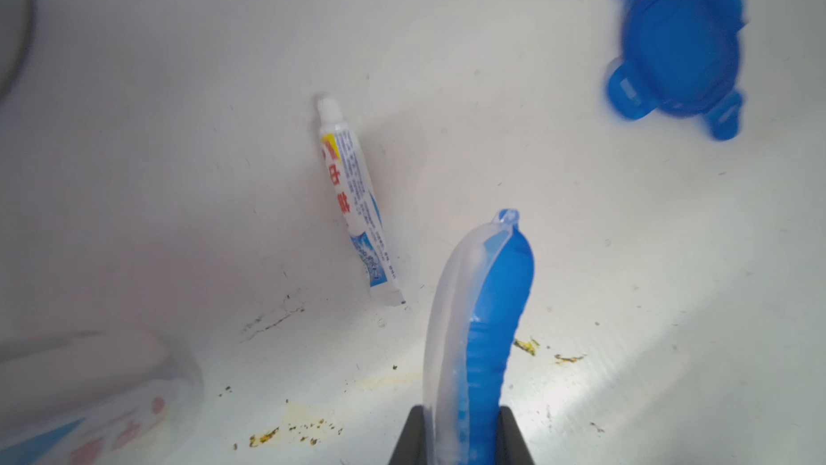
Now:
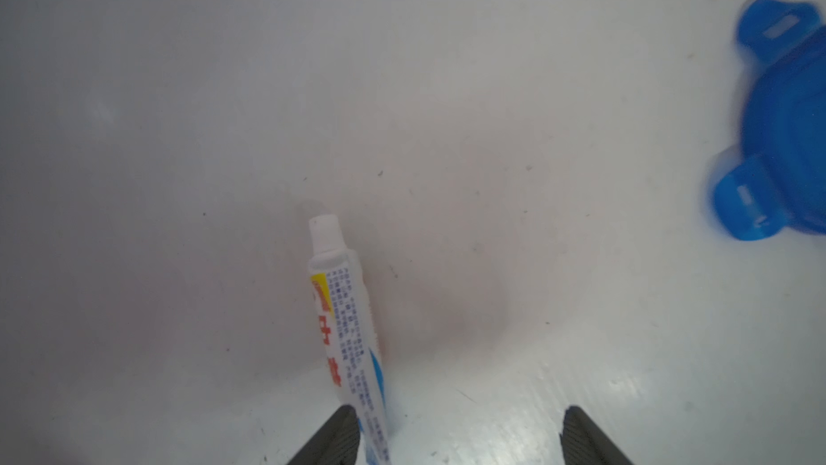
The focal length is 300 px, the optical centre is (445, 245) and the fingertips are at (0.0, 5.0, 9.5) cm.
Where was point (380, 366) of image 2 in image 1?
[377, 205]
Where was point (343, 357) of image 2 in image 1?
[350, 191]
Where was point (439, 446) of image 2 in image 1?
[426, 280]
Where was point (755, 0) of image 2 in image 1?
out of view
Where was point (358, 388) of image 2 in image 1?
[363, 212]
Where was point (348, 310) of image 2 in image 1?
[351, 160]
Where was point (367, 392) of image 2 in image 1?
[369, 216]
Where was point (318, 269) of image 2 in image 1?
[327, 132]
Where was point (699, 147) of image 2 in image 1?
[593, 59]
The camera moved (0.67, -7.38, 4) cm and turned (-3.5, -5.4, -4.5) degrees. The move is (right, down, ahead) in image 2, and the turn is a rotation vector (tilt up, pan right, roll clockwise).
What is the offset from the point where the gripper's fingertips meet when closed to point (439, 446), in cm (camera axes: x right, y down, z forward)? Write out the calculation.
Match in image 1: (426, 280)
Lens distortion: small
Corrected for the turn = (426, 280) rotated by (3.5, 5.4, 4.5) degrees = (452, 261)
Shift in y = 261 - 446 = -185 px
Pixels from centre = 261 - 245 = 16 px
Depth = (focal length * move down - pixels from centre * move ahead) / shift = (300 * (-7.38) - 16 * 4) / (-185) = (-2214 - 64) / (-185) = -2278 / (-185) = 12.3 cm
Right of the camera: about -0.3 cm
Down from the camera: about 7.7 cm
From the fingertips = (right, down, depth) - fingertips = (-0.3, 7.7, 12.3) - (0.0, 5.0, 9.5) = (-0.3, 2.7, 2.8) cm
Between the fingers? no
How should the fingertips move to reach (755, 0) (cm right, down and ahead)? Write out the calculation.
Match in image 1: out of view, so can't triangulate
Depth by eye: about 13.7 cm
Right of the camera: about 14.1 cm
Down from the camera: about -10.6 cm
From the fingertips = (right, down, depth) - fingertips = (14.1, -10.6, 13.7) - (0.0, 5.0, 9.5) = (14.1, -15.6, 4.2) cm
Between the fingers? no
